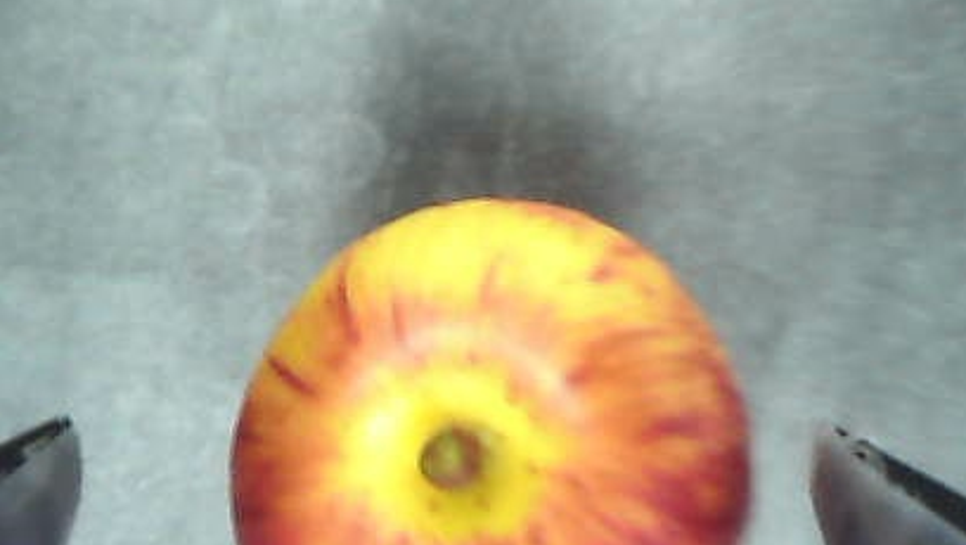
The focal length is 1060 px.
Tell me the gap between the fingertips and the apple at x=488, y=460. In millimeters, please. Number only.
3

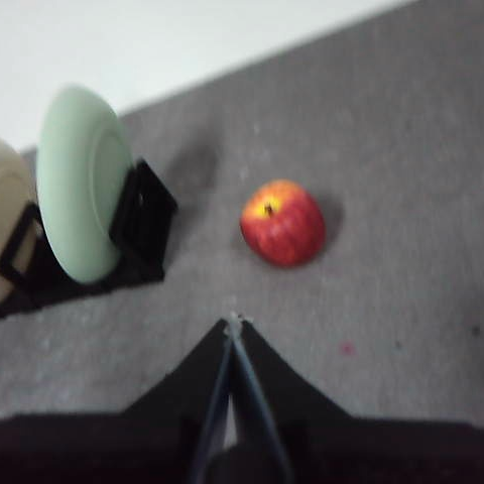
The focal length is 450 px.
Tell me the gap between the fingertips and the apple at x=282, y=223. In millimeters, please. Number only.
248

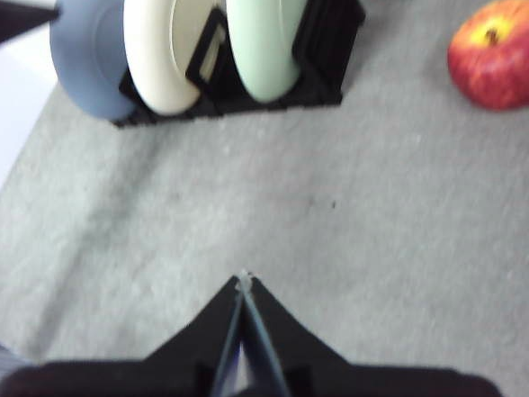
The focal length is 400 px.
Tell me the gap between the fingertips and the apple at x=493, y=49. In millimeters, please. Number only.
256

